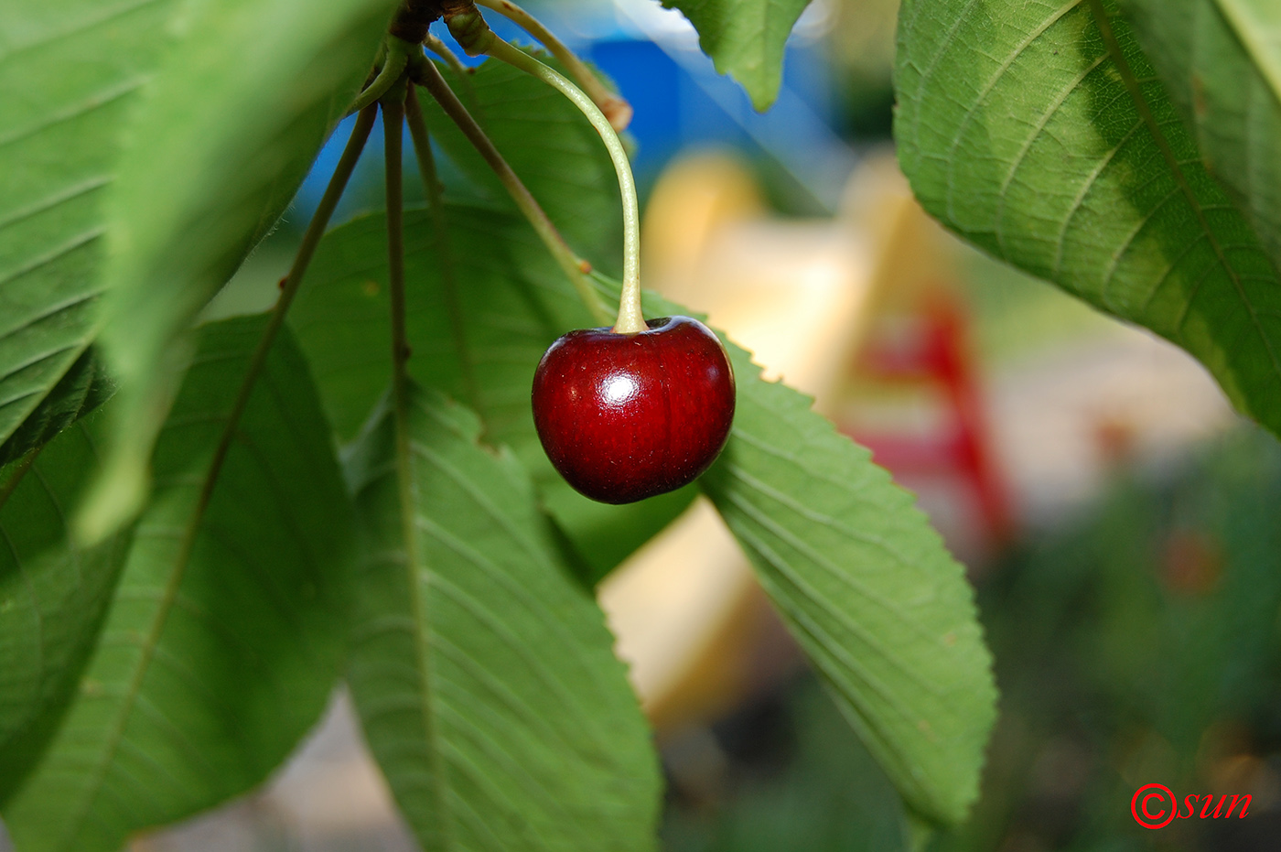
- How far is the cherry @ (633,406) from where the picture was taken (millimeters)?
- About 171mm from the camera.
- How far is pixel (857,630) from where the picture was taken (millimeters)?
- About 209mm from the camera.
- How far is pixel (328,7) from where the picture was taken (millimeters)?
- About 127mm from the camera.
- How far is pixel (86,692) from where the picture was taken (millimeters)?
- About 223mm from the camera.
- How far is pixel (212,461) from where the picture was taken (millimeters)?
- About 216mm from the camera.
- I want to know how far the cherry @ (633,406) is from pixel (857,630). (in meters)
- Around 0.057m.
